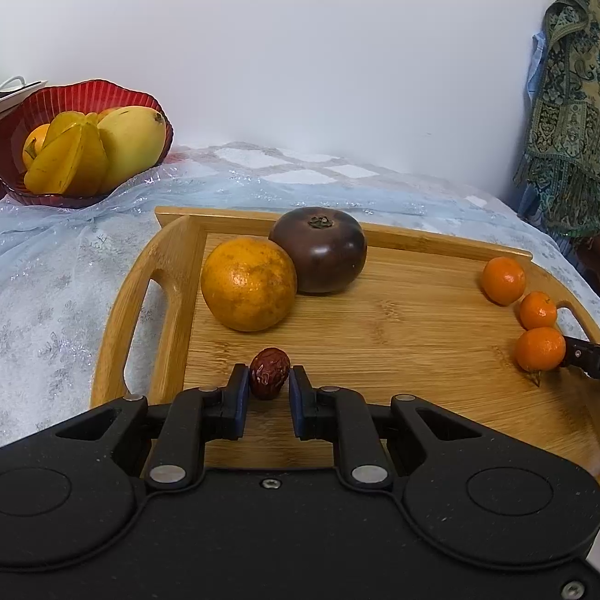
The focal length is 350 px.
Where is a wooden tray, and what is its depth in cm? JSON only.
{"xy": [433, 323], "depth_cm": 22.7}
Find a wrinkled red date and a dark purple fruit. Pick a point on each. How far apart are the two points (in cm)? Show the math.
Wrinkled red date: pixel (269, 379), depth ≈ 15.1 cm
Dark purple fruit: pixel (318, 249), depth ≈ 20.8 cm
Gap in the image plane ≈ 7.1 cm
Depth gap = 20.8 - 15.1 = 5.7 cm
Straight-line distance = sqrt(gap in the image plane^2 + depth gap^2) = sqrt(7.1^2 + 5.7^2) = 9.1 cm
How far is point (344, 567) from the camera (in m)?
0.038
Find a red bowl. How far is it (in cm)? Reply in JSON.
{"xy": [9, 134], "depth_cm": 27.6}
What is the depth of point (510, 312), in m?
0.248
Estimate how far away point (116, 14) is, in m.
0.374
